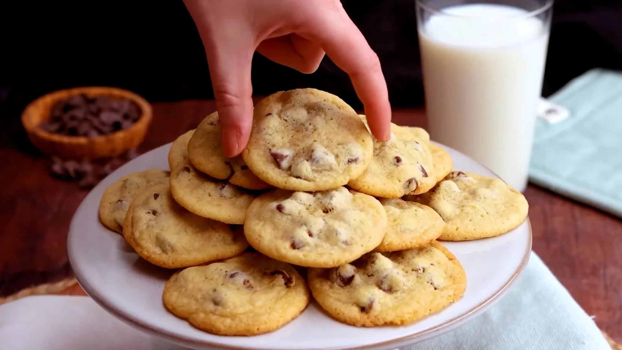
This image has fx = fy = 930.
### Please determine how far apart the cookie held by hand located at (306, 141) and the chocolate chip cookie located at (390, 286) are. Report lengths in cm. Roughly is fine. Format: JSON
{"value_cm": 8}

### Please determine how far apart point (324, 24) and the wooden bowl located at (85, 143) are. Report lengths in cm. Roughly is fine. Format: JSON
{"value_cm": 35}

### Please determine how far apart point (201, 245) and point (592, 91) are. Report lengths in cm. Roughly is fine. Format: JSON
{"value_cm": 46}

### From where the camera stands, is the wooden bowl or the chocolate chip cookie located at (390, 286) closer? Format: JSON
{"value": "chocolate chip cookie"}

### I need to know: is the cookie held by hand located at (306, 141) over 22 centimetres from the camera? Format: JSON
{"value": true}

### How far away from the viewer does point (201, 245) sit (cm)? Roughly is fine. Format: JSON
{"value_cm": 46}

